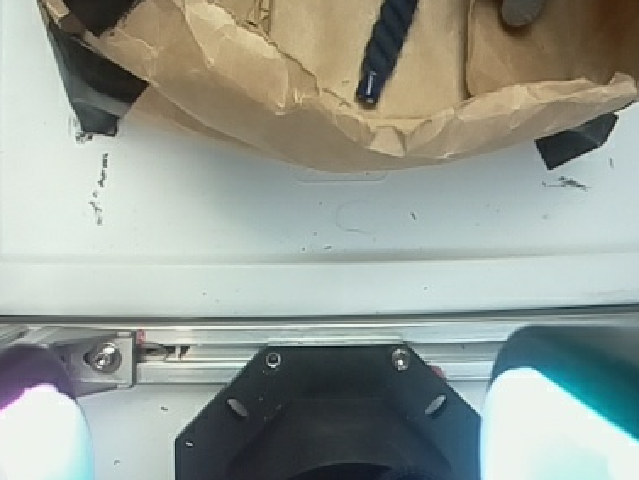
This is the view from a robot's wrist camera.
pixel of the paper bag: (239, 99)
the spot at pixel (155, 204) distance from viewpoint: 27 cm
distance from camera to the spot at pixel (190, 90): 16 cm
